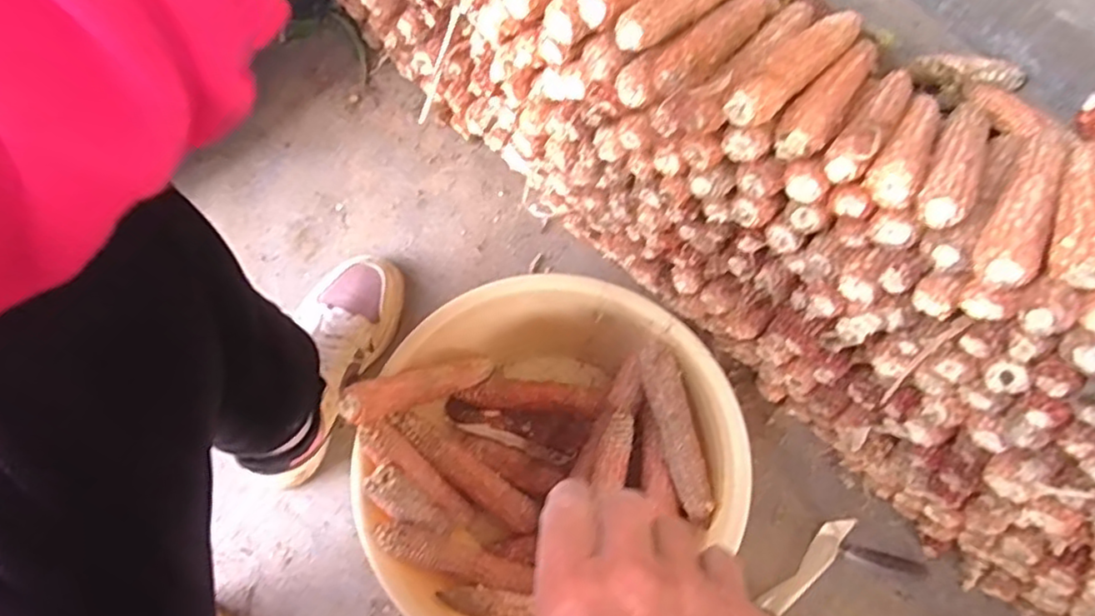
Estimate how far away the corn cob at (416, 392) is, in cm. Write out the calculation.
Opposite edges: (339, 408), (493, 370)
True size ≈ 14.1 cm
Apparent size = √((493 − 339)² + (408 − 370)²) = 159 px
Focal length ≈ 650 px
Depth = focal length × true size ÷ apparent size = 650 × 14.1 ÷ 159 = 57.6 cm
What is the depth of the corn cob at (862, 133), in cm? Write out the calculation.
Opposite edges: (911, 77), (830, 181)
True size ≈ 9.0 cm
Apparent size = √((911 − 830)² + (181 − 77)²) = 132 px
Depth = focal length × true size ÷ apparent size = 650 × 9.0 ÷ 132 = 44.3 cm
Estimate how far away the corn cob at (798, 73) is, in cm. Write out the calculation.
Opposite edges: (730, 123), (853, 11)
True size ≈ 11.3 cm
Apparent size = √((853 − 730)² + (123 − 11)²) = 166 px
Depth = focal length × true size ÷ apparent size = 650 × 11.3 ÷ 166 = 44.2 cm
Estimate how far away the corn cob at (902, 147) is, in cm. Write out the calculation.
Opposite edges: (937, 101), (878, 205)
True size ≈ 8.0 cm
Apparent size = √((937 − 878)² + (205 − 101)²) = 120 px
Depth = focal length × true size ÷ apparent size = 650 × 8.0 ÷ 120 = 43.3 cm
